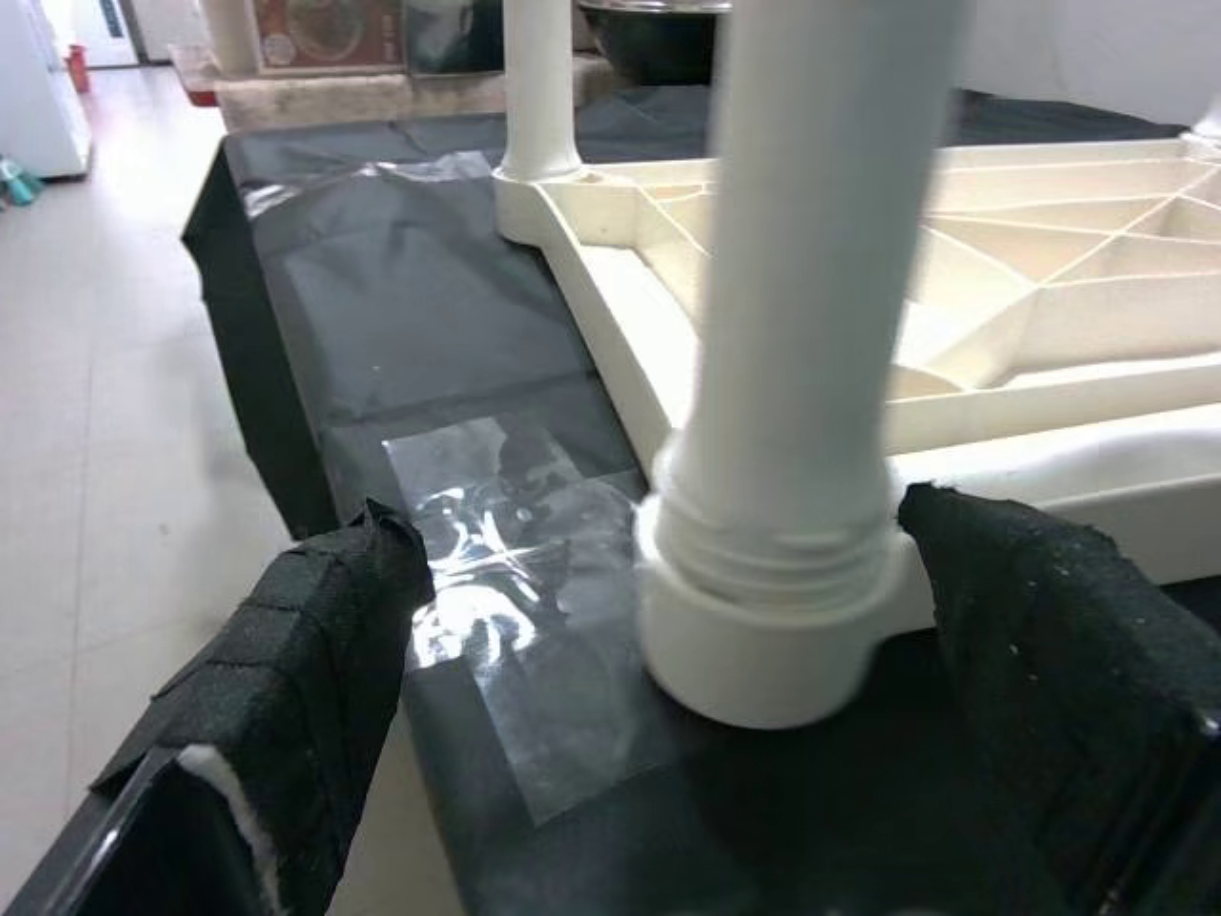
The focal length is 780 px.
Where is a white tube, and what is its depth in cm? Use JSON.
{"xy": [540, 151], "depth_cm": 41.4}
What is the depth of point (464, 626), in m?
0.197
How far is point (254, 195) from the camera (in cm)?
54.1
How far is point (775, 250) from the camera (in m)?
0.125
